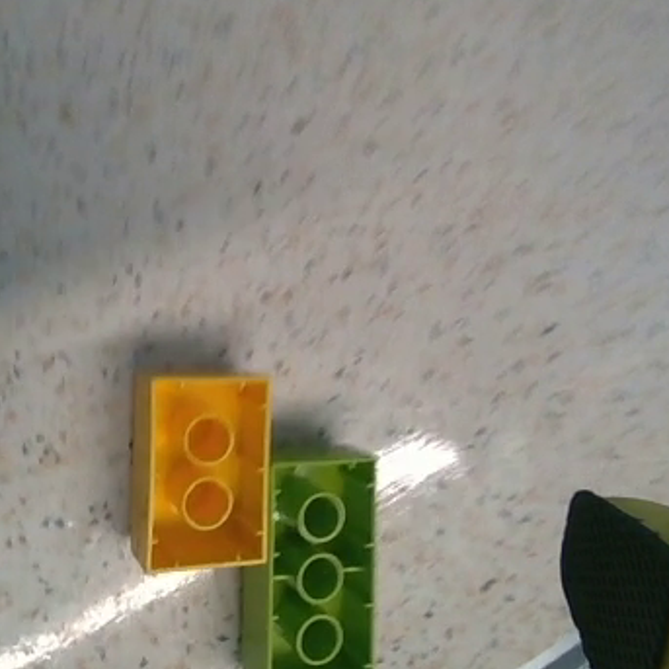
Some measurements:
Question: To shift a zoomed-in viewing window from the orange lego at pixel (199, 426) over to the green brick at pixel (309, 601), would the window move right or left?
Answer: right

Question: Suppose the robot is aiming for the orange lego at pixel (199, 426) but is positioned above the green brick at pixel (309, 601) by mistake. To fix this, should it move left or right?
Answer: left

